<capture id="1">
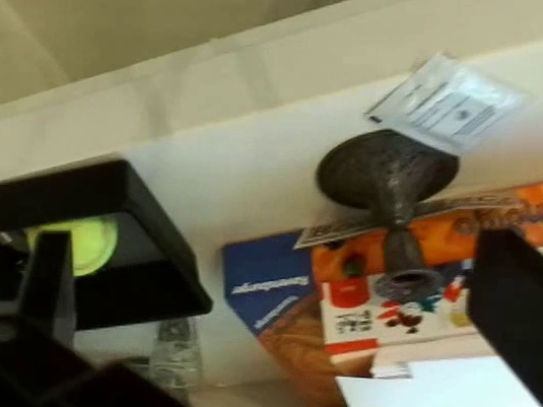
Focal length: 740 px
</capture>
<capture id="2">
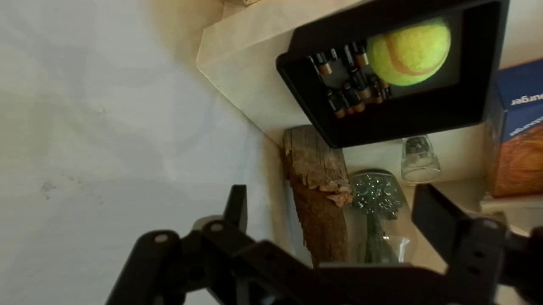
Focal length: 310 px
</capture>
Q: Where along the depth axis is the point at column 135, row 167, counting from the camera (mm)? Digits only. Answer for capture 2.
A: 247
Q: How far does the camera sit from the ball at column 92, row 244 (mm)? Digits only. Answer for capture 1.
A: 498
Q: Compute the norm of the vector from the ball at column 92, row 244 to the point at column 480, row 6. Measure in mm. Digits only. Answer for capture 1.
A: 281
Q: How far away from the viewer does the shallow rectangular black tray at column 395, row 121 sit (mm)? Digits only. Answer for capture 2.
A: 359
